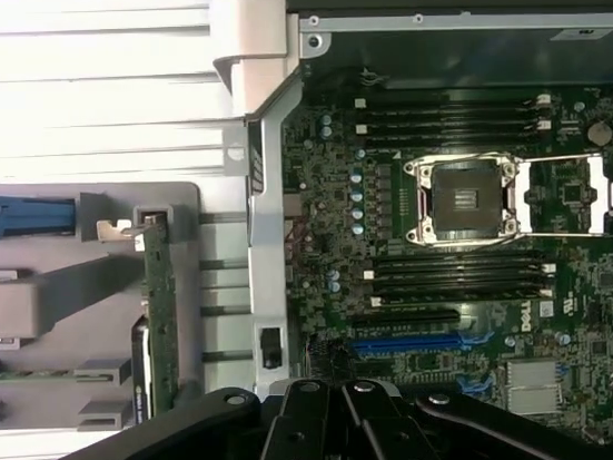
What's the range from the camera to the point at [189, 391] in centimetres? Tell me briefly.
About 36.7 cm from the camera.
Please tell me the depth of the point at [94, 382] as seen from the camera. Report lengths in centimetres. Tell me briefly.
It's roughly 37.0 cm from the lens.
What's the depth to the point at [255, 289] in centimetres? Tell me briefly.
Maybe 20.8 cm.
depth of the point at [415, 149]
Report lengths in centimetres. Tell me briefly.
Maybe 35.5 cm.
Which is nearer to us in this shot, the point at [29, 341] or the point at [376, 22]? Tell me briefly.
That's the point at [376, 22].
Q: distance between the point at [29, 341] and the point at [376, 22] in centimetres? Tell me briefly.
I get 36.6 cm.
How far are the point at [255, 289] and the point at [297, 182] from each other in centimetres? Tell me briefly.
Just about 16.1 cm.
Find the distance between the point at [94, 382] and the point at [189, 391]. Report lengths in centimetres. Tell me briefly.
Around 8.2 cm.
